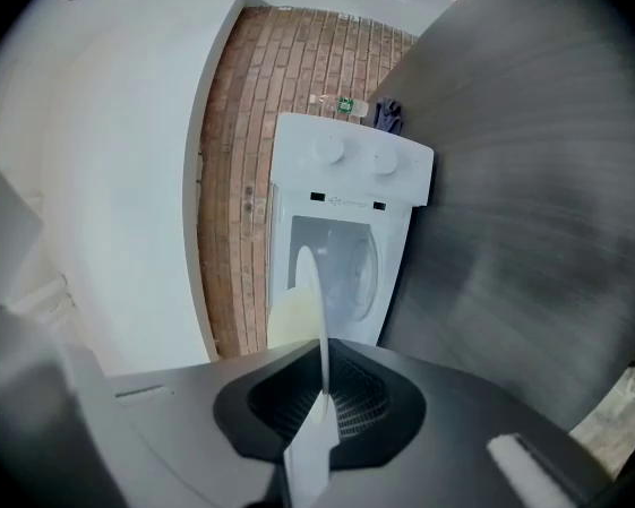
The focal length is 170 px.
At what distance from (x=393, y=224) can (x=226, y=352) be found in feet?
3.97

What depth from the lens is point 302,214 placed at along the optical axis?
0.26 metres

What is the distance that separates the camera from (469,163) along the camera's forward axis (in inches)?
6.65

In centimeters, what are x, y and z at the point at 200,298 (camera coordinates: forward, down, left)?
(74.4, 21.2, 57.7)

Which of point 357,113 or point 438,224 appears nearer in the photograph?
point 438,224

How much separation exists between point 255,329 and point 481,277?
3.368 feet

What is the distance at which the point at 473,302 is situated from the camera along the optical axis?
0.518ft

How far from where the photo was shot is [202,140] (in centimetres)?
60.3

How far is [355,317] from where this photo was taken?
0.41 m

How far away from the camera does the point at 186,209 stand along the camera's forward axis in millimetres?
587

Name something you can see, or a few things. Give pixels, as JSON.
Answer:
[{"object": "plate", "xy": [319, 309]}]

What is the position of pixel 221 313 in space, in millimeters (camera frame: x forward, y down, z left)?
(863, 331, 542)

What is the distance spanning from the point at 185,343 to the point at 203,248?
0.55 m

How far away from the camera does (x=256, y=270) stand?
2.635 feet

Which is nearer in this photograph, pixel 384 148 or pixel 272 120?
pixel 384 148

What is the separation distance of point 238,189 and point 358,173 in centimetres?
63.0

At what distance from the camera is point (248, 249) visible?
769 millimetres

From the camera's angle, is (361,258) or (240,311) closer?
(361,258)
